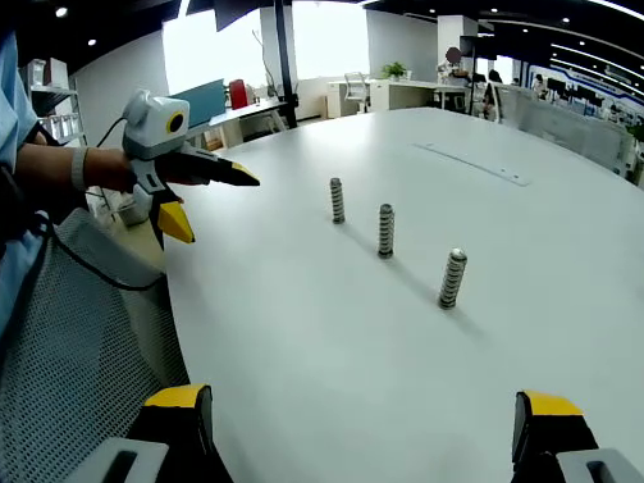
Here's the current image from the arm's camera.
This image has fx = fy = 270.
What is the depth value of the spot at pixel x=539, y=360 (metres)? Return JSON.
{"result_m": 0.151}
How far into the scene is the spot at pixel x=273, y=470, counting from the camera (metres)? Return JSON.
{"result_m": 0.126}
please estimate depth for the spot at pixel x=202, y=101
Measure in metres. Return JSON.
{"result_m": 1.939}
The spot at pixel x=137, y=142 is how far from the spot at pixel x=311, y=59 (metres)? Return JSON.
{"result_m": 5.032}
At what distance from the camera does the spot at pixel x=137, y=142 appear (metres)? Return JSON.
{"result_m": 0.225}
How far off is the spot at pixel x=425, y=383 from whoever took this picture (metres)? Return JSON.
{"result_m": 0.163}
